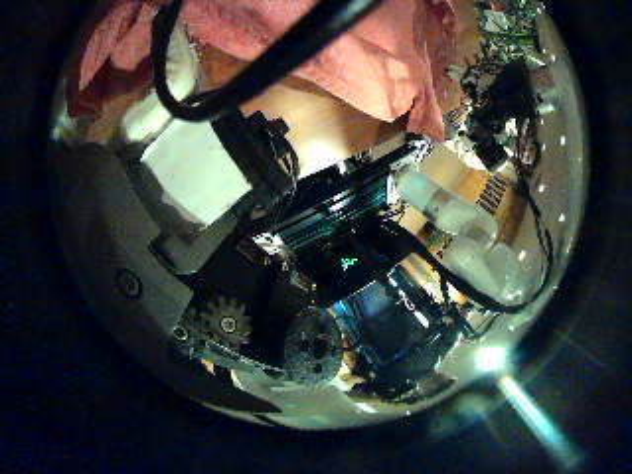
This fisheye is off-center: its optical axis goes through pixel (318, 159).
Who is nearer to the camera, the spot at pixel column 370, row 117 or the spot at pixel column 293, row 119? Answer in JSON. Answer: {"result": "spot at pixel column 293, row 119"}
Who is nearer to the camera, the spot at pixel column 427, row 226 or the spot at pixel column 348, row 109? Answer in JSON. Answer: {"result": "spot at pixel column 348, row 109"}
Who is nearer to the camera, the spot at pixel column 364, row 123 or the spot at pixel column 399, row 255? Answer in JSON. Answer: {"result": "spot at pixel column 364, row 123"}
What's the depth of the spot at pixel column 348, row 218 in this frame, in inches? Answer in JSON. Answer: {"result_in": 15.9}
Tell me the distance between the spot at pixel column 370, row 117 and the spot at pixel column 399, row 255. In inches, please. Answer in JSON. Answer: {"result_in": 14.5}
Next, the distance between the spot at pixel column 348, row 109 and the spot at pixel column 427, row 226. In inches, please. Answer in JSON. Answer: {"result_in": 192.6}
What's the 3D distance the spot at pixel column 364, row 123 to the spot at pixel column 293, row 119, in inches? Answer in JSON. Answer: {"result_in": 4.3}
